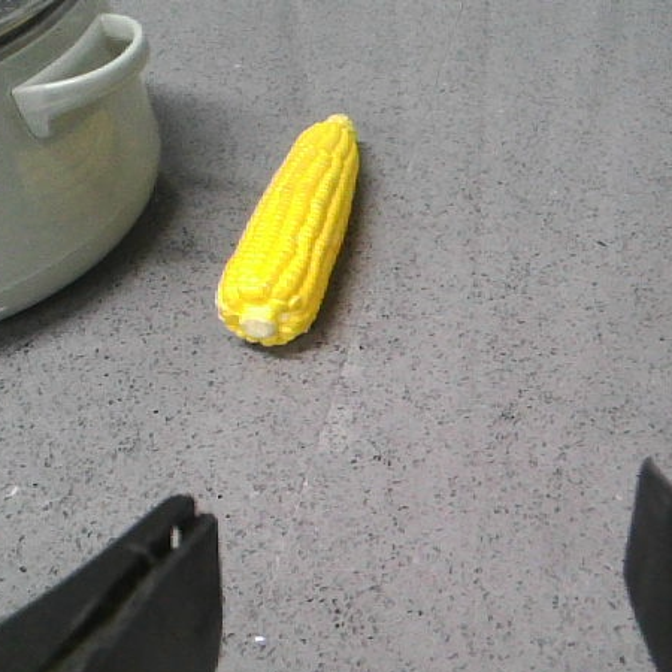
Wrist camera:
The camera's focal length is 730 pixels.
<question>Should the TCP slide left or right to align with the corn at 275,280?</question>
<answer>Left, I think.</answer>
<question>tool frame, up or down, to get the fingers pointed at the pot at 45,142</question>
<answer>Shift up.</answer>
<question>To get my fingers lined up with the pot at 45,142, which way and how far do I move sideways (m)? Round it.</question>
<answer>Just about 0.17 metres to the left.</answer>
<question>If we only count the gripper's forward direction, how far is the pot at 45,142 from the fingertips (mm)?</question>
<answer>248 millimetres from the fingertips.</answer>
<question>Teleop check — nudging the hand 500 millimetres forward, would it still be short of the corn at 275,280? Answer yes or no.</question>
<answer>No</answer>
